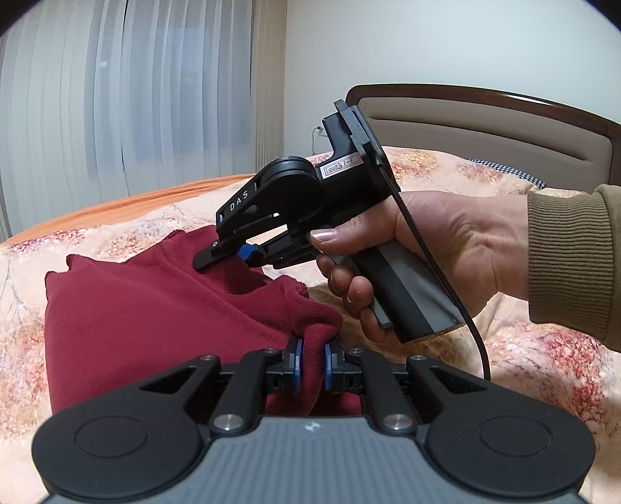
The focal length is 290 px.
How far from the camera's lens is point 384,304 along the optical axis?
19.3 centimetres

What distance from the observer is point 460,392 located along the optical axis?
75mm

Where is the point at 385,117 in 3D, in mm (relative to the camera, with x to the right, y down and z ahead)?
(479, -1008, 1678)

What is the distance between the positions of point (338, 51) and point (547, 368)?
254.6 cm

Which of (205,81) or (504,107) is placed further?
(205,81)

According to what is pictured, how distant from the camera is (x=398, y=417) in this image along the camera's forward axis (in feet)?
0.20

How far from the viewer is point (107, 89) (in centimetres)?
148.9

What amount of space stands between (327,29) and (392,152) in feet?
6.63

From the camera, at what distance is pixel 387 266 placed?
19.6 centimetres

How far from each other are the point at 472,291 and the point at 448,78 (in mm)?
1818

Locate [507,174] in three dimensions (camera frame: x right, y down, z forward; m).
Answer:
(0.598, -0.292, 0.706)

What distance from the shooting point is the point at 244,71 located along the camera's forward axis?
215.3 centimetres

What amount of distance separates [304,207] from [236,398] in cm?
15.9

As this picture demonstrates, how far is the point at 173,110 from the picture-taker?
194.0 centimetres

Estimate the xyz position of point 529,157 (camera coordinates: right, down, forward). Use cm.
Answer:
(107.2, -55.8, 105.0)

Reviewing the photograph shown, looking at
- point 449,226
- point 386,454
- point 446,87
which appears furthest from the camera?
point 446,87

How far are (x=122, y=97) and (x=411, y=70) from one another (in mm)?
2173

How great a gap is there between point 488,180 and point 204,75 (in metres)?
2.38

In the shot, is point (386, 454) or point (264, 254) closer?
point (386, 454)

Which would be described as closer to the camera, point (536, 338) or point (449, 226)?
point (449, 226)

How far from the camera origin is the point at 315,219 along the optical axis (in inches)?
8.55

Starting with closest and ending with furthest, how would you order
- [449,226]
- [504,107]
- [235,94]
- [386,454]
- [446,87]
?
[386,454]
[449,226]
[504,107]
[446,87]
[235,94]

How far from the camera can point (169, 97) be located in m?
1.86
